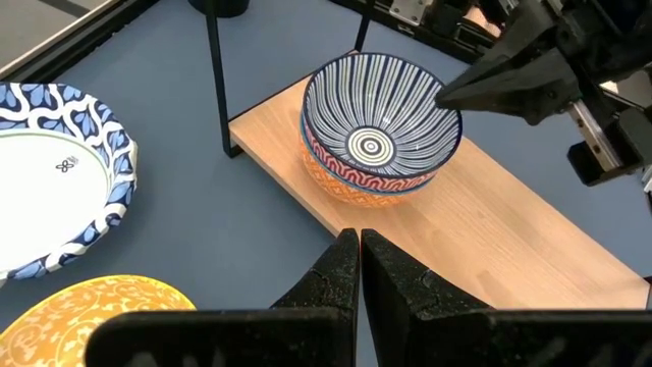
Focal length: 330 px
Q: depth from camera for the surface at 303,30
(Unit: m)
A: Its depth is about 0.472 m.
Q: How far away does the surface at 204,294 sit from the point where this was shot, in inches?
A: 10.5 in or so.
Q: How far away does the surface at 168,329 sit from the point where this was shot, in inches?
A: Roughly 1.4 in.
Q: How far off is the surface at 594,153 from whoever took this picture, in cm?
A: 21.5 cm, roughly.
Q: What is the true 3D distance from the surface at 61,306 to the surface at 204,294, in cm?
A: 9.3 cm or so.
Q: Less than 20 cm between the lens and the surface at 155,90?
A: Nope
